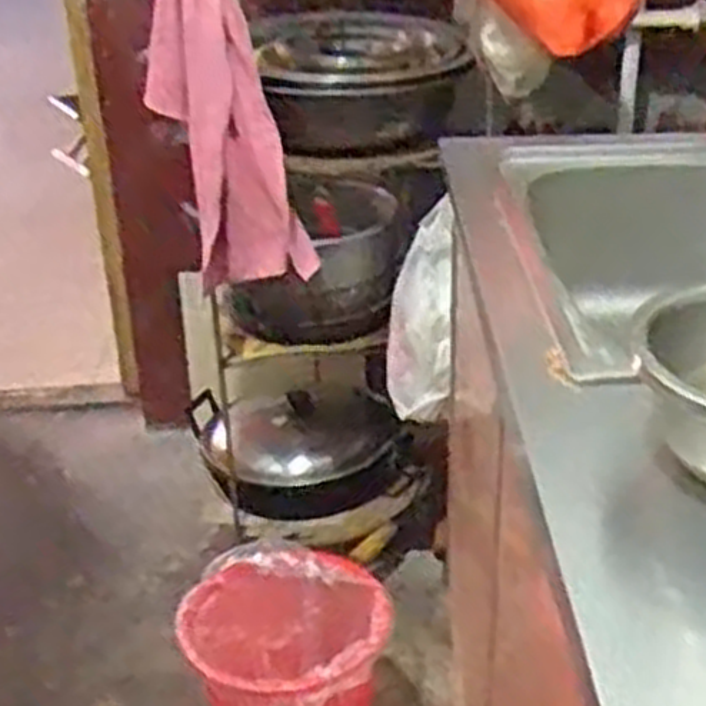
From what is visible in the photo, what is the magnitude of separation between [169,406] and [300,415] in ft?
1.64

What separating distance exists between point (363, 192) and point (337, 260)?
12.3cm

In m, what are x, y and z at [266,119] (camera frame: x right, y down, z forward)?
(-0.104, -0.284, 1.411)

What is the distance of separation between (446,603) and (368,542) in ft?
0.52

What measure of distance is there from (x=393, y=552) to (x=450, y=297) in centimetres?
47.2

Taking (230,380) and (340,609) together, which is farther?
(230,380)

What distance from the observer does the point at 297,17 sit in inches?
71.88

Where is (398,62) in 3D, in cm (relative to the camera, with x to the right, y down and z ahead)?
(6.2, -38.9, 154.3)

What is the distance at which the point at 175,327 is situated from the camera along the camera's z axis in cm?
221.6

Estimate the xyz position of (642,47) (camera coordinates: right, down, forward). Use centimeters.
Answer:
(46.2, -48.6, 180.7)

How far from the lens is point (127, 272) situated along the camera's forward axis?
2.21 metres

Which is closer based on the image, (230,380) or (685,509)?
(685,509)

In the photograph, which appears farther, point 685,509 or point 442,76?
point 442,76

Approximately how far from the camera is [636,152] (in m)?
1.25

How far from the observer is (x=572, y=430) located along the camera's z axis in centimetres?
84.9

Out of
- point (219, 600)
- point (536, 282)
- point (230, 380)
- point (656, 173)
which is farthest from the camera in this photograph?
point (230, 380)

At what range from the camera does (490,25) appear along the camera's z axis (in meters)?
1.44

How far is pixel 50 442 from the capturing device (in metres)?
2.16

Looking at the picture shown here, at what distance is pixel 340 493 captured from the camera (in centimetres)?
175.7

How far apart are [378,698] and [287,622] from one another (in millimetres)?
188

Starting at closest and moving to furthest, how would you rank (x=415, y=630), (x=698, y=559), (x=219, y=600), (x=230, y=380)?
(x=698, y=559), (x=219, y=600), (x=415, y=630), (x=230, y=380)

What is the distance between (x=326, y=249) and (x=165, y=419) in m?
0.88

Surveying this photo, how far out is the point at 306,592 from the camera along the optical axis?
1454 mm
